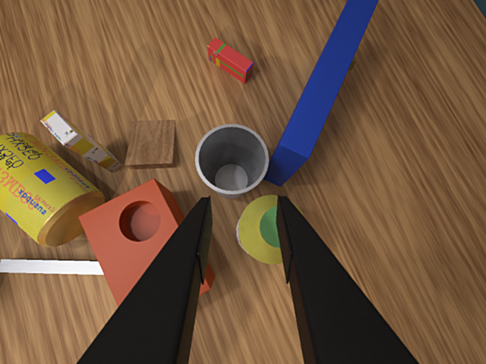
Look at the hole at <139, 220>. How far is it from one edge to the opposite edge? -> 3.8 centimeters.
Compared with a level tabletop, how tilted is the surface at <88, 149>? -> 90°.
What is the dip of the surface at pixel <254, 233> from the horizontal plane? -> 60°.
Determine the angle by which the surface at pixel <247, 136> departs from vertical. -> 7°.
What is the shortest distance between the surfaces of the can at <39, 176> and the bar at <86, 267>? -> 1.8 centimeters.
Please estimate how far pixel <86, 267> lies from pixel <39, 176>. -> 10.7 centimeters.
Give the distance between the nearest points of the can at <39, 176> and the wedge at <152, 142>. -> 3.9 centimeters.
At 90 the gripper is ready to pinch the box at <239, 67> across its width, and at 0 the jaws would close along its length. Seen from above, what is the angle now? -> 36°.
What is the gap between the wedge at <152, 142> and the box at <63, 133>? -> 1.1 centimeters.
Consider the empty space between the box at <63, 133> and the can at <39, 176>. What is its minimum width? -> 2.0 centimeters.
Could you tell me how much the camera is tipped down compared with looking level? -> 77°.
